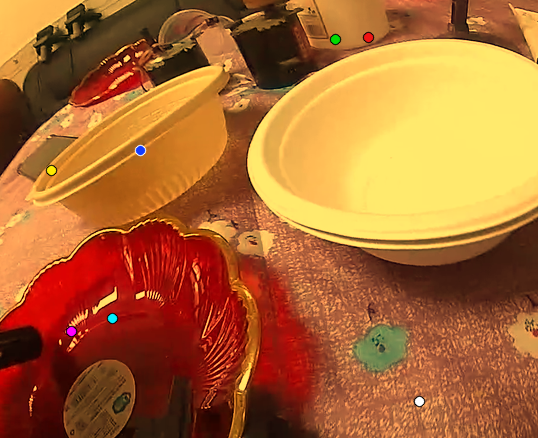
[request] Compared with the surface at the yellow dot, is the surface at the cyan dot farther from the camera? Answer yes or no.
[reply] no
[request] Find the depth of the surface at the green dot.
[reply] around 11.8 inches
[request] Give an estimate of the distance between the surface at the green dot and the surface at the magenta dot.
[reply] around 12.2 inches
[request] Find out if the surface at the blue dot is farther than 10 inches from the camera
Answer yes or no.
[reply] no
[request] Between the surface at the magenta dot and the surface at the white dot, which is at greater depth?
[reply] the surface at the magenta dot
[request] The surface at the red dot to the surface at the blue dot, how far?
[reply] around 9.7 inches
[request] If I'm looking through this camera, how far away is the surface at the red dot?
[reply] around 11.6 inches
